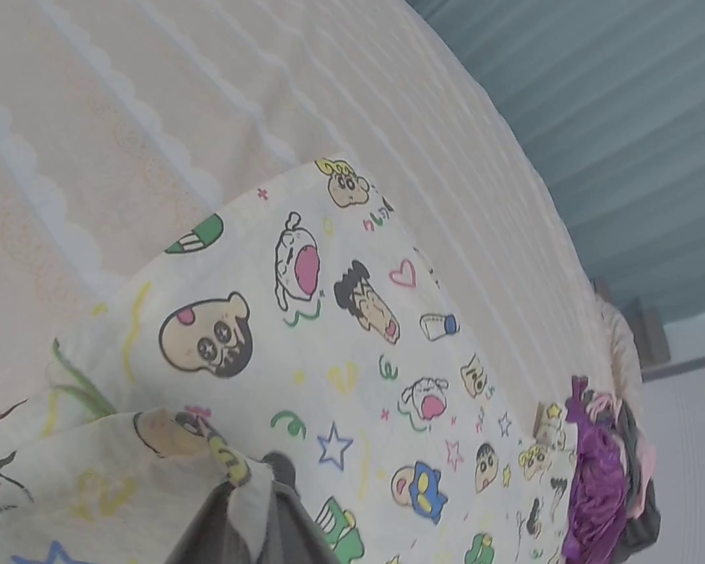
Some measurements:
[request] pixel [203, 223] further than 0.1 m from cam
[reply] Yes
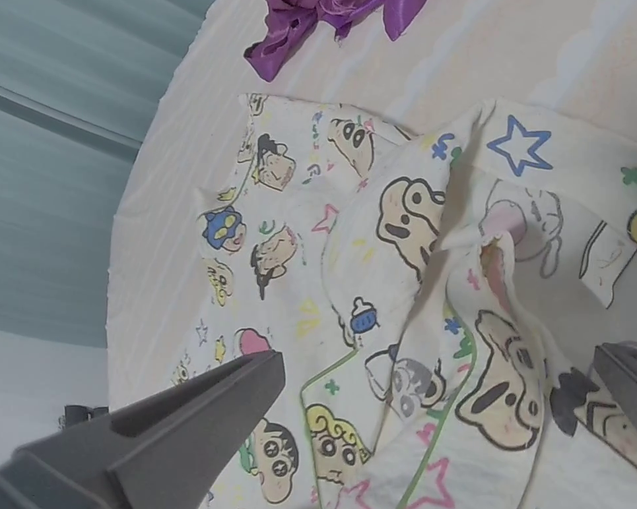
[request] pixel [296, 6] further than 0.6 m from cam
[reply] No
